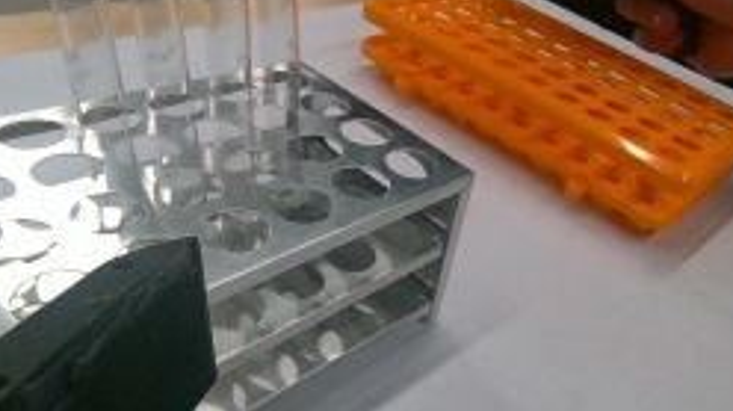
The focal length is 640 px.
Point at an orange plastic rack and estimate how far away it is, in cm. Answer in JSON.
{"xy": [616, 128], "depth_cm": 34.4}
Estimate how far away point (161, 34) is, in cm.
20.5
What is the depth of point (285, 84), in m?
0.250
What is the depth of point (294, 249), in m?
0.179
